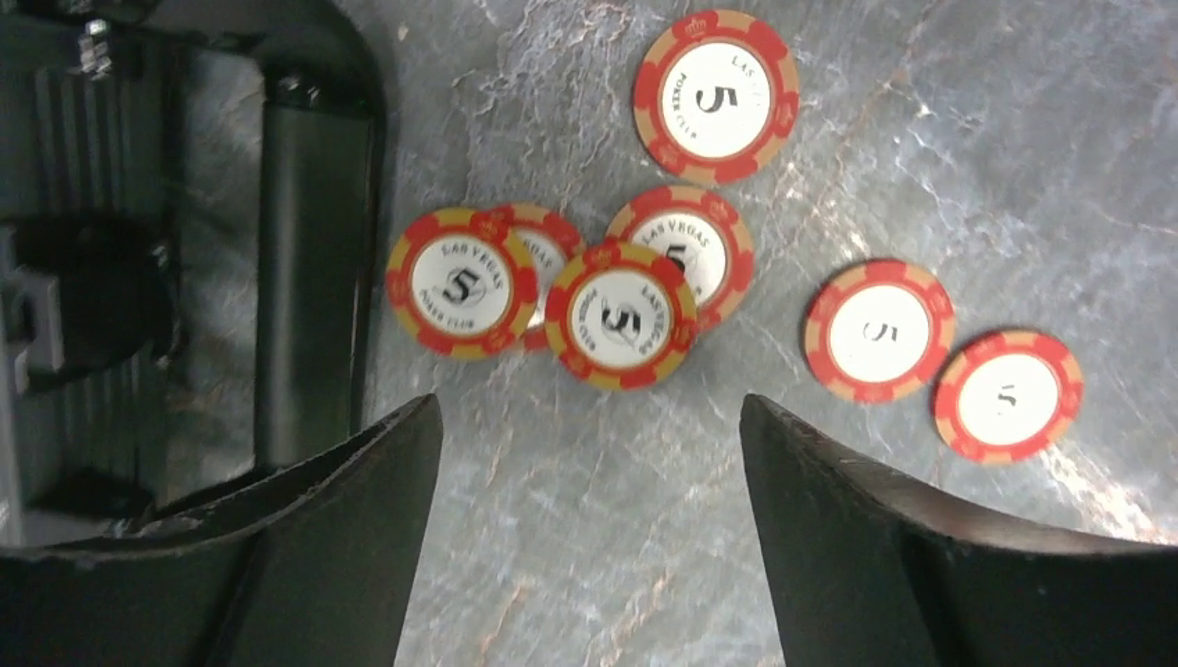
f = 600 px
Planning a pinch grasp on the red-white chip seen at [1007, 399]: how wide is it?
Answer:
4.0 cm
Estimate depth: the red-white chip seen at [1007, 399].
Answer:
16.5 cm, roughly.
